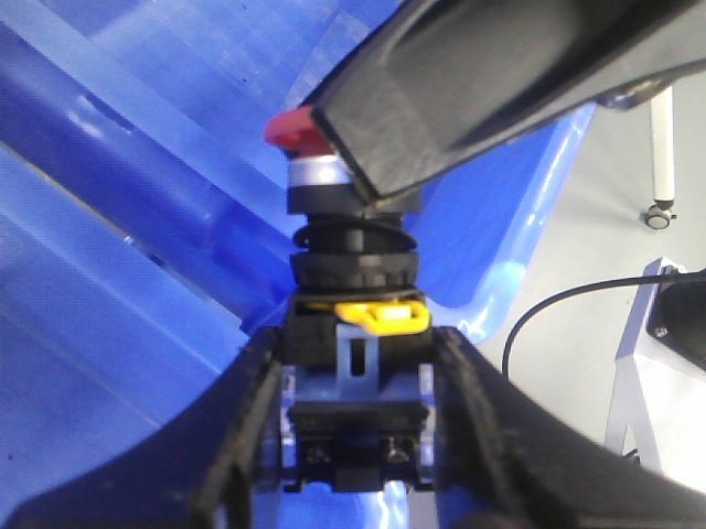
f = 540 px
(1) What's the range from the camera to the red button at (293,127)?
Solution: Depth: 0.110m.
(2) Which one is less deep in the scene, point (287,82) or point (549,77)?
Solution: It looks like point (549,77) is nearer.
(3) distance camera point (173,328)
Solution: That's 0.184m.
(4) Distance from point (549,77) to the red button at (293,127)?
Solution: About 0.049m, straight-line.
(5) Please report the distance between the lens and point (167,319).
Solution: 0.184m from the camera.
